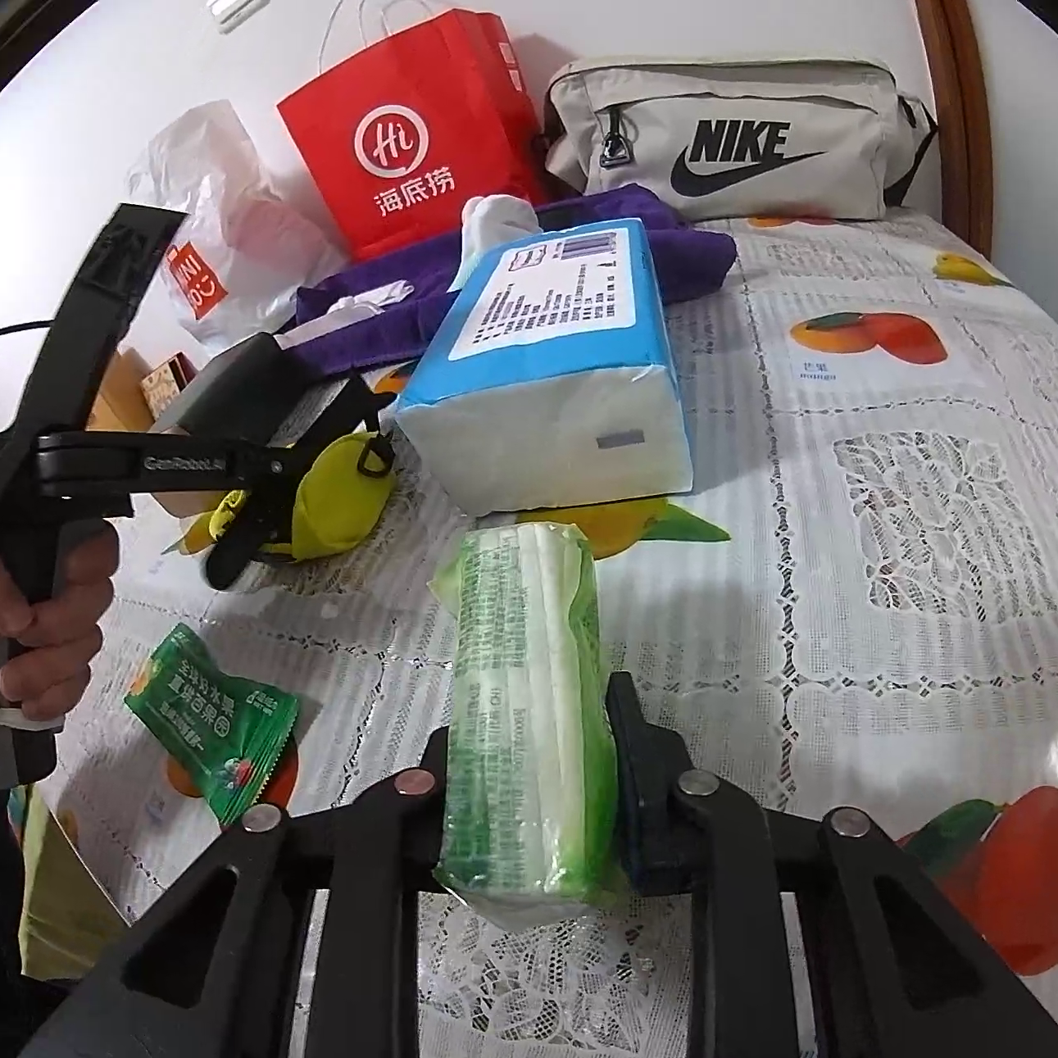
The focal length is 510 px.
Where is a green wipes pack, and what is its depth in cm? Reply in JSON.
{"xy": [529, 764], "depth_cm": 7.5}
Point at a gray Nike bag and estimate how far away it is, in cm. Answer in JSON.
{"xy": [725, 138], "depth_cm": 29.8}
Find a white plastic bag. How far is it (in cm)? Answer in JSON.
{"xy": [242, 253], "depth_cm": 39.8}
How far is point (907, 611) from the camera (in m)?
0.12
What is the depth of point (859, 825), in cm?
6.0
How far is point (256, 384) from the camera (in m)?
0.29
